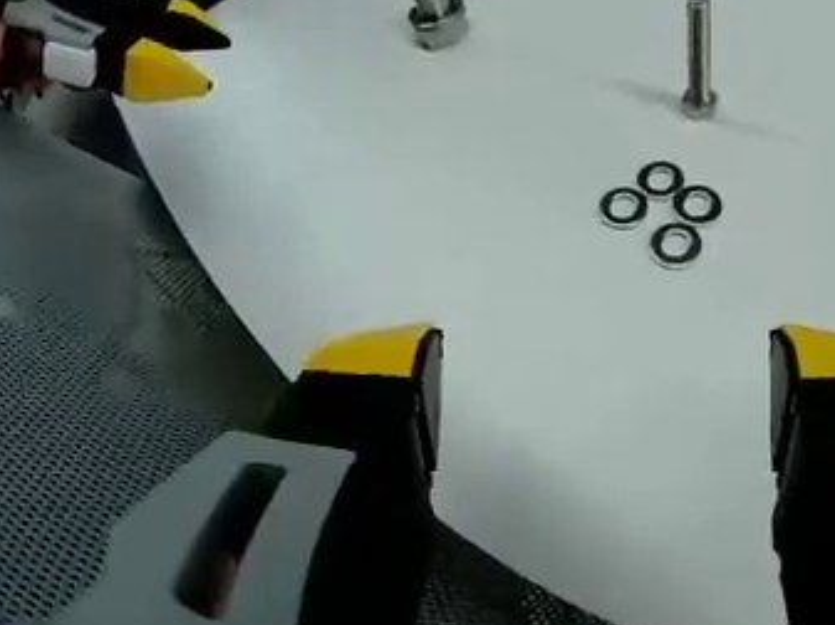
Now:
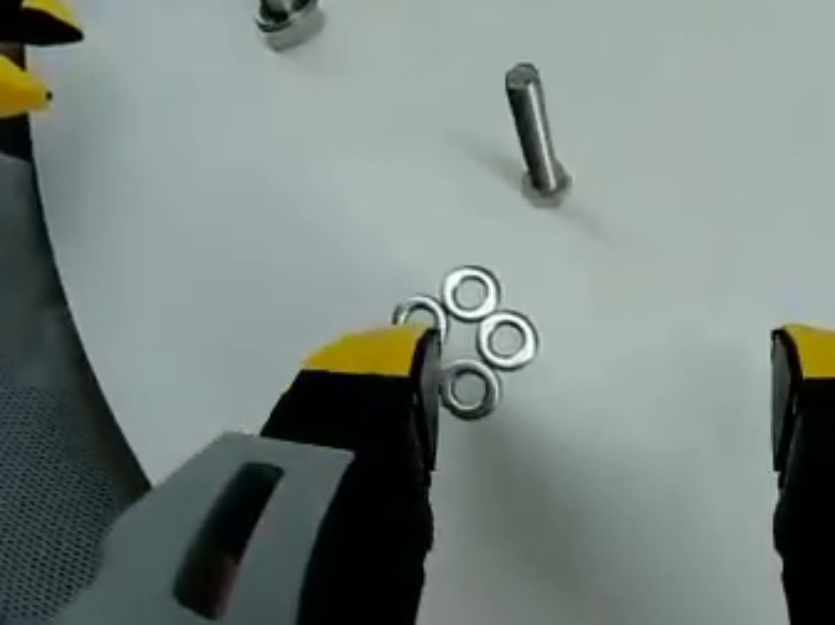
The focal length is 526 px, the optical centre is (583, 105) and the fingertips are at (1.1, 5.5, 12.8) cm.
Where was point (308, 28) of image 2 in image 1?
[458, 31]
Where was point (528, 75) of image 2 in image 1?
out of view
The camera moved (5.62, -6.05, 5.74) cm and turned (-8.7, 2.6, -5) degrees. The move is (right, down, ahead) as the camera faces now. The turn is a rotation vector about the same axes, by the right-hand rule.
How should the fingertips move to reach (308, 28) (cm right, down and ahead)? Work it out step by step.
In image 1: (458, 31)
Lens distortion: too large to triangulate
Depth ≈ 24.2 cm
Right of the camera ≈ -14.2 cm
Down from the camera ≈ -4.0 cm
From the fingertips = (right, down, depth) − fingertips = (-14.2, -4.0, 24.2) − (1.1, 5.5, 12.8) = (-15.3, -9.5, 11.4) cm
Between the fingers? no
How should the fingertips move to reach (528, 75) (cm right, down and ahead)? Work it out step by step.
In image 1: out of view, so can't triangulate
Depth ≈ 13.7 cm
Right of the camera = (x − centre x) × depth / focal length = (528 − 583) × 13.7 / 526 = -1.4 cm
Down from the camera = (y − centre y) × depth / focal length = (75 − 105) × 13.7 / 526 = -0.8 cm
From the fingertips = (right, down, depth) − fingertips = (-1.4, -0.8, 13.7) − (1.1, 5.5, 12.8) = (-2.5, -6.3, 0.9) cm
Between the fingers? no
